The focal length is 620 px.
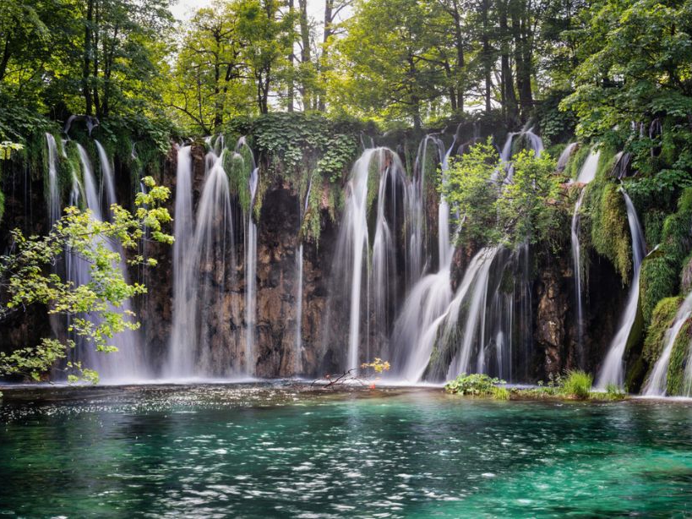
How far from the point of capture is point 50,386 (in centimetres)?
1866

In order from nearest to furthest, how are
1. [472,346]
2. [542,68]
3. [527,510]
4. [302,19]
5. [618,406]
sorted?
[527,510]
[618,406]
[472,346]
[542,68]
[302,19]

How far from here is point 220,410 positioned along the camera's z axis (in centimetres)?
1221

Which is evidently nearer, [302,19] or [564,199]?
[564,199]

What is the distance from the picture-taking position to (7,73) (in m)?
25.3

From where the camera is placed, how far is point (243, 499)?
552cm

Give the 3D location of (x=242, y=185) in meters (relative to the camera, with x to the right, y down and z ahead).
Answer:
(-4.08, -2.90, 24.42)

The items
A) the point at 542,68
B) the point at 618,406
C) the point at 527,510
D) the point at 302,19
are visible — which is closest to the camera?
the point at 527,510

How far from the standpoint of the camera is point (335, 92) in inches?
1062

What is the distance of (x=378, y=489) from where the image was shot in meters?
5.85

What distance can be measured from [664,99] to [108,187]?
17904 mm

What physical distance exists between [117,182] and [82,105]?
512 cm

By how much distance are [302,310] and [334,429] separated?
602 inches

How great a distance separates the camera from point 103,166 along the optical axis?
2230cm

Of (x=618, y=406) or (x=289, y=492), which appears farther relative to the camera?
(x=618, y=406)

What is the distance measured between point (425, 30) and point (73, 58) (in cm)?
1389

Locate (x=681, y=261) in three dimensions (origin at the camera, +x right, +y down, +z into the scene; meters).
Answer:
(8.44, 0.05, 15.61)

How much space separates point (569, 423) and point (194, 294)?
17095 mm

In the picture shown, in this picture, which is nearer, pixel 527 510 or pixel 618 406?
pixel 527 510

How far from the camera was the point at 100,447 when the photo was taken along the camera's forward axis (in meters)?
8.14

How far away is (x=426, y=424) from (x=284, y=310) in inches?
601

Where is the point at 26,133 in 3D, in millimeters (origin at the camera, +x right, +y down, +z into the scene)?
(-10465, -4140, 20411)

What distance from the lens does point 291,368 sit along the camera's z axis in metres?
24.4
